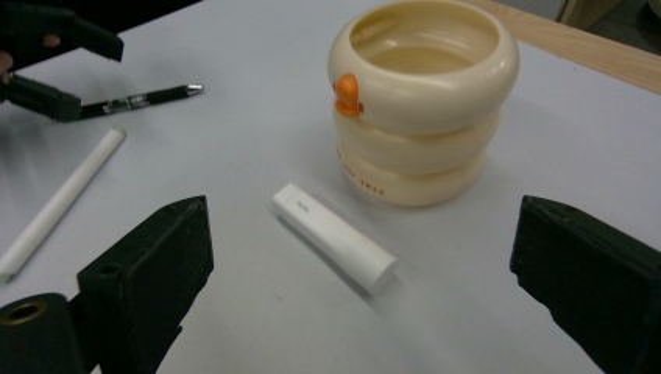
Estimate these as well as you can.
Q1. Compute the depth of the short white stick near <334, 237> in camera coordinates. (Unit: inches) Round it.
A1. 8in

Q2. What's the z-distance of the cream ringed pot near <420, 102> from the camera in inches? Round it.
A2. 6in

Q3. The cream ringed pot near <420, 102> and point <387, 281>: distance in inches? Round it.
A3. 4in

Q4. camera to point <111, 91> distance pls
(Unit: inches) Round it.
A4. 14in

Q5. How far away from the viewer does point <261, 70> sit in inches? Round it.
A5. 14in

